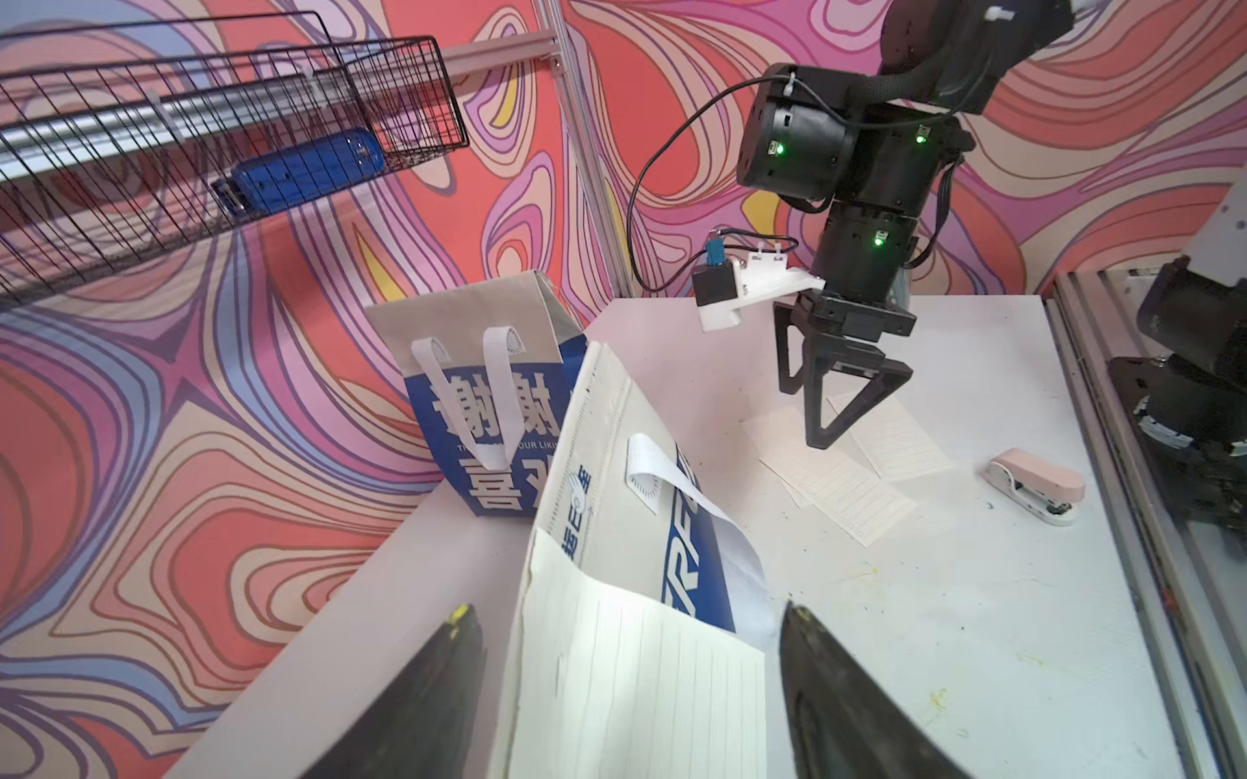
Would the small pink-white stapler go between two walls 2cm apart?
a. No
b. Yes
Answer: a
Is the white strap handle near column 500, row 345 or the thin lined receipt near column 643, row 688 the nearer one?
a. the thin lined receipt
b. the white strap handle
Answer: a
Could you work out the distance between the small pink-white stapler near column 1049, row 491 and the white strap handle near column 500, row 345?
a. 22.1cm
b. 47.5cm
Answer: b
